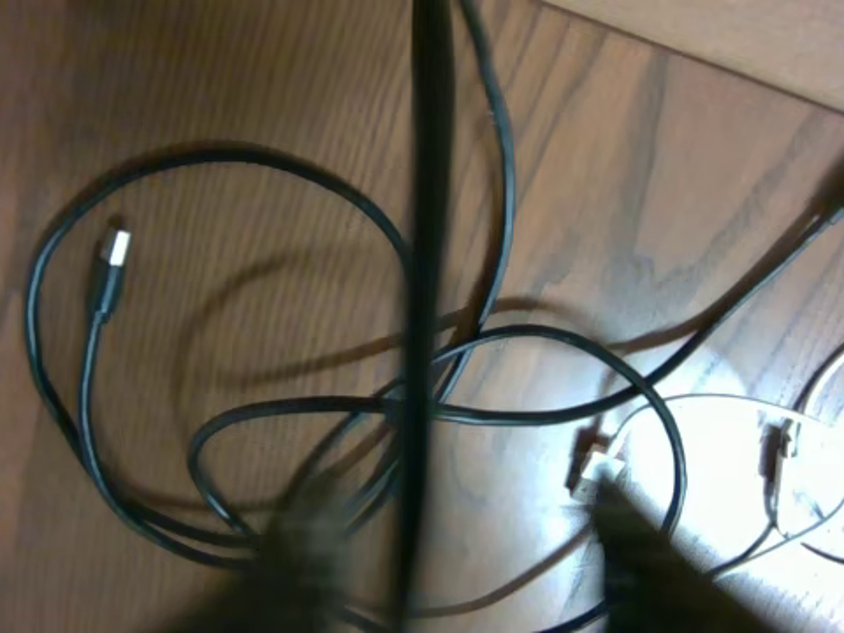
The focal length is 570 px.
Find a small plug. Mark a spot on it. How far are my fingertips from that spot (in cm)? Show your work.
Where the fingertips would meet: pixel (450, 523), depth ≈ 9.5 cm
Small plug: pixel (108, 269), depth ≈ 20.7 cm
Ahead = object depth - fingertip depth = 20.7 - 9.5 = 11.2 cm
Right of the fingertips ≈ -12.6 cm
Down from the fingertips ≈ -5.1 cm
Straight-line distance = sqrt(ahead^2 + right^2 + down^2) = sqrt(11.2^2 + (-12.6)^2 + (-5.1)^2) = 17.6 cm
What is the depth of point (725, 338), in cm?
22.2
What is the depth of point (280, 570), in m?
0.06
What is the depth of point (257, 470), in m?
0.23
